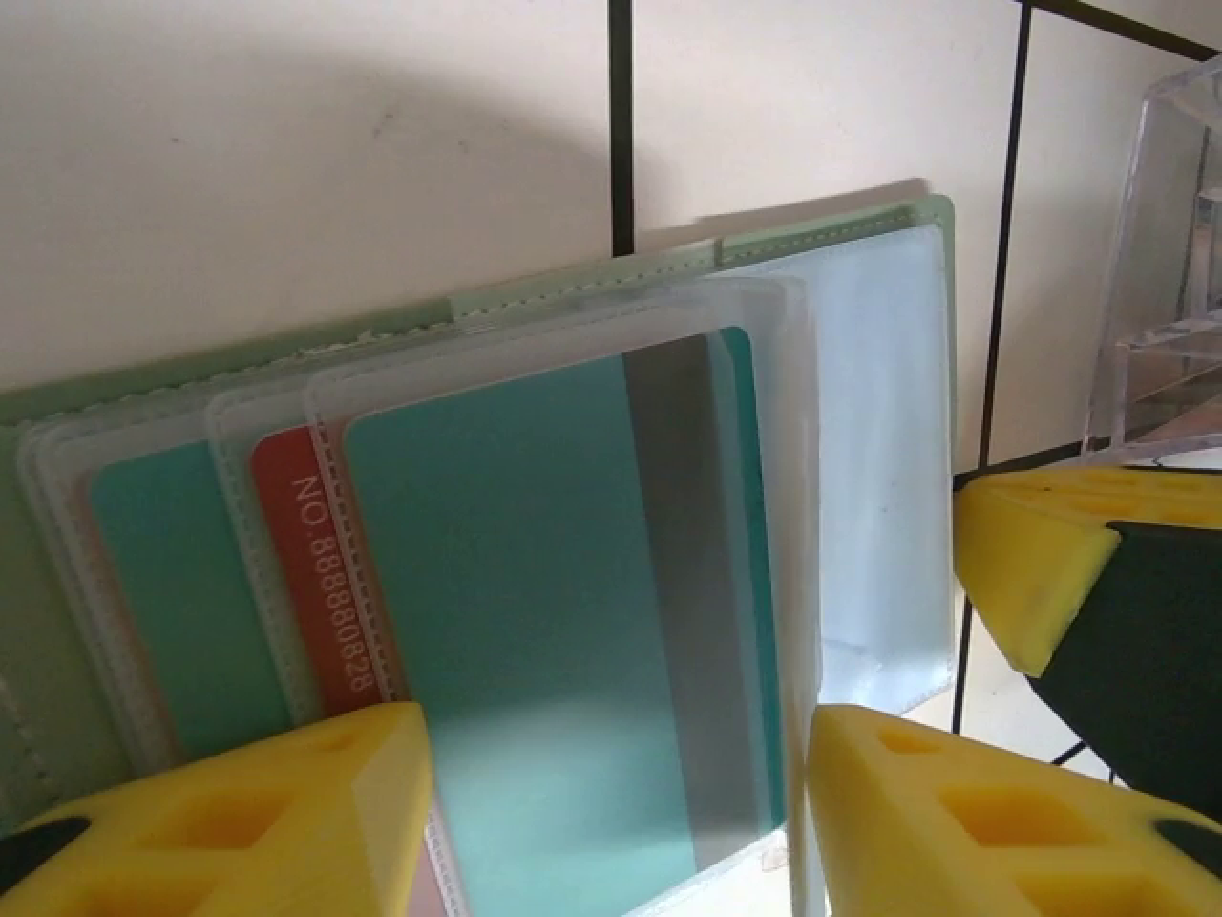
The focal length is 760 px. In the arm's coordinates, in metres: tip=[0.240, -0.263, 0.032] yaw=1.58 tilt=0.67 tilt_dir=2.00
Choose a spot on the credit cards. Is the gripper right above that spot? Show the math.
Credit cards: at (556, 612)
Where the gripper would land: (570, 700)
Gap right in the image ~ -0.002 m
Gap up in the image ~ 0.013 m
Image right, in the arm's axes = (cos(yaw), sin(yaw)) = (cos(1.58), sin(1.58)) = (-0.009, 1.000)
Image up, in the arm's axes = (-sin(yaw), cos(yaw)) = (-1.000, -0.009)
Move = gap right * image right + gap up * image up = -0.002 * (-0.009, 1.000) + 0.013 * (-1.000, -0.009) = (-0.013, -0.002) m
Target = tip + move = (0.240, -0.263) + (-0.013, -0.002) = (0.227, -0.265) m
Length of the move = sqrt((-0.013)**2 + (-0.002)**2) = 0.013 m
Lined up (within 0.02 m)? 0.013 < 0.02, so yes
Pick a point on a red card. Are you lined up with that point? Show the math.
Red card: at (308, 575)
Where the gripper would land: (570, 700)
Gap right in the image ~ -0.031 m
Gap up in the image ~ 0.022 m
Image right, in the arm's axes = (cos(yaw), sin(yaw)) = (cos(1.58), sin(1.58)) = (-0.009, 1.000)
Image up, in the arm's axes = (-sin(yaw), cos(yaw)) = (-1.000, -0.009)
Move = gap right * image right + gap up * image up = -0.031 * (-0.009, 1.000) + 0.022 * (-1.000, -0.009) = (-0.022, -0.031) m
Target = tip + move = (0.240, -0.263) + (-0.022, -0.031) = (0.218, -0.294) m
Length of the move = sqrt((-0.022)**2 + (-0.031)**2) = 0.038 m
Lined up (within 0.02 m)? 0.038 >= 0.02, so no
